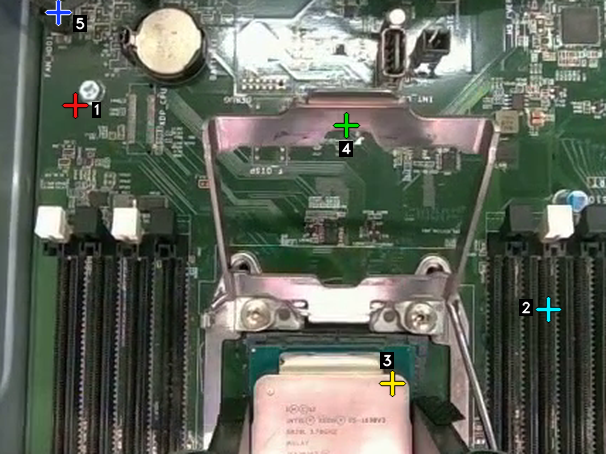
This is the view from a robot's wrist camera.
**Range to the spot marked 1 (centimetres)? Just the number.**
16.7

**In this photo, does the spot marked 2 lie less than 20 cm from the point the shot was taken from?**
Yes.

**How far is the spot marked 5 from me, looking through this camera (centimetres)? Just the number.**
15.3

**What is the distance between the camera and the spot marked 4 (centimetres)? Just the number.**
16.4

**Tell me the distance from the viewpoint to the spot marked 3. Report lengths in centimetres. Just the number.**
15.8

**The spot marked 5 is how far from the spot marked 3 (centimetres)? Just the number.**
13.9

